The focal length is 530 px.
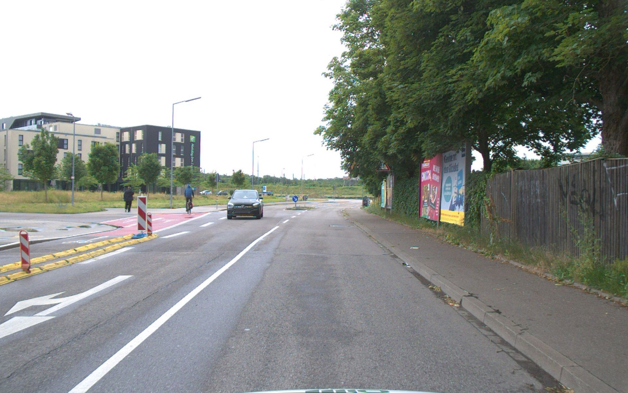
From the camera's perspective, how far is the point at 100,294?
757 centimetres

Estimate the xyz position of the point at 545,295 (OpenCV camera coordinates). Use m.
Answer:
(3.19, 1.38, 7.45)

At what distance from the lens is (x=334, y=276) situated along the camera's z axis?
958cm

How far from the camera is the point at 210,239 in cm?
1615

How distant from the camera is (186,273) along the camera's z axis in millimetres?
9550

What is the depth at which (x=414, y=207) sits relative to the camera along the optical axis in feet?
82.8

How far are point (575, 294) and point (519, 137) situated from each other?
11.9m

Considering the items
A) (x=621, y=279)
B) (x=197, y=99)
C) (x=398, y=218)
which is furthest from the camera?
(x=197, y=99)

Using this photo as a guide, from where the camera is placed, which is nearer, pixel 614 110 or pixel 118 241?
pixel 614 110

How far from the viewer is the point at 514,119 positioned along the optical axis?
56.4 feet

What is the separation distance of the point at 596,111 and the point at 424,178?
11708 millimetres

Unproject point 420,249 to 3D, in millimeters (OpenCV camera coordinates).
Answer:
(2617, 1385, 13694)

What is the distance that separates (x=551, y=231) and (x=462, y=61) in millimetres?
4075

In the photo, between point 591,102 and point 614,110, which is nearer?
point 614,110

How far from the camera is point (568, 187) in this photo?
33.7 feet

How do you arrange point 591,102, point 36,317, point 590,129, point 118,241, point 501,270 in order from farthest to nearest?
point 118,241 → point 590,129 → point 591,102 → point 501,270 → point 36,317

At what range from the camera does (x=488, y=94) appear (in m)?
11.3

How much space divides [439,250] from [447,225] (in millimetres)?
5082

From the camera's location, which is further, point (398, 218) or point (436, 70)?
point (398, 218)

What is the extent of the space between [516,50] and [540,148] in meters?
9.30

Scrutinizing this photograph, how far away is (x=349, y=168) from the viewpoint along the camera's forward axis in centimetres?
3124

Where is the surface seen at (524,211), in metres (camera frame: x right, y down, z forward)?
(4.84, 0.40, 12.47)

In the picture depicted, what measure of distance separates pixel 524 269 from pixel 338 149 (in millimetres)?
21576
